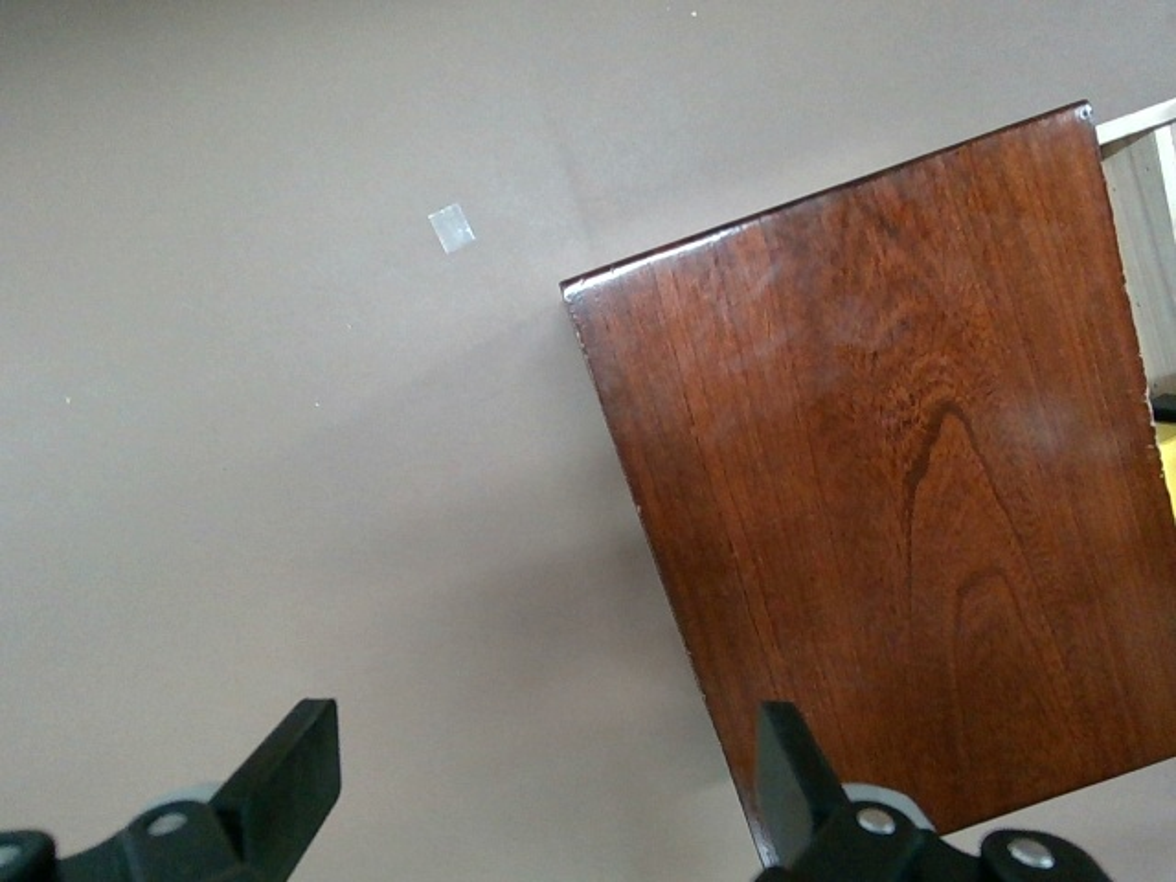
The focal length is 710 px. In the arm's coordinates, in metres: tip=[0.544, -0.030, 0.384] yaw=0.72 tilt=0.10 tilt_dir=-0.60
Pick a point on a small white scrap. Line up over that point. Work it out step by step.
Small white scrap: at (451, 225)
Where the gripper would land: (566, 435)
Offset right in the image ≈ -0.080 m
Offset up in the image ≈ 0.156 m
Image right, in the arm's axes = (cos(yaw), sin(yaw)) = (cos(0.72), sin(0.72)) = (0.752, 0.659)
Image up, in the arm's axes = (-sin(yaw), cos(yaw)) = (-0.659, 0.752)
Move = offset right · image right + offset up · image up = -0.080 · (0.752, 0.659) + 0.156 · (-0.659, 0.752) = (-0.163, 0.065) m
Target = tip + move = (0.544, -0.030) + (-0.163, 0.065) = (0.381, 0.035) m
Length of the move = √((-0.163)² + 0.065²) = 0.175 m
Lined up to begin with (within 0.02 m)? 0.175 ≥ 0.02, so no
